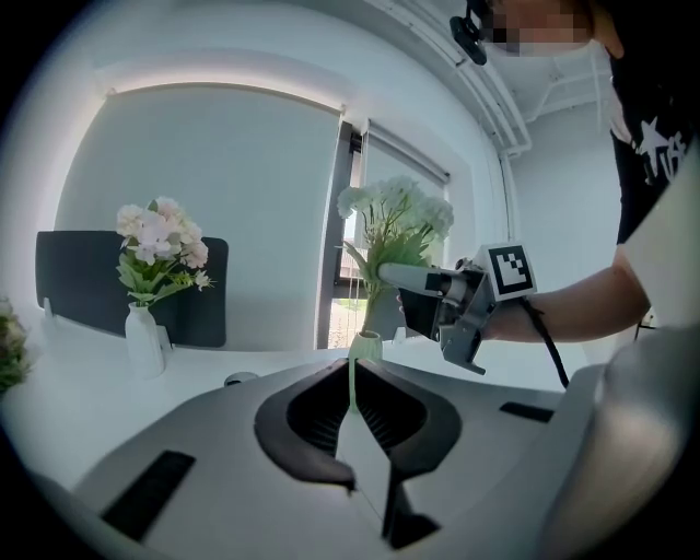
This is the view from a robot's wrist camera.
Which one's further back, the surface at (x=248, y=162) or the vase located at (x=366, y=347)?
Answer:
surface at (x=248, y=162)
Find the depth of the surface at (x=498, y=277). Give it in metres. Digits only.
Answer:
0.13
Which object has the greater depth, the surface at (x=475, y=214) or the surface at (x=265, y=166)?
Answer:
surface at (x=475, y=214)
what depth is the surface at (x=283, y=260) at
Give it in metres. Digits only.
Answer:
0.52
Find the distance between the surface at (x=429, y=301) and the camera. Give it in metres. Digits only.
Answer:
0.21
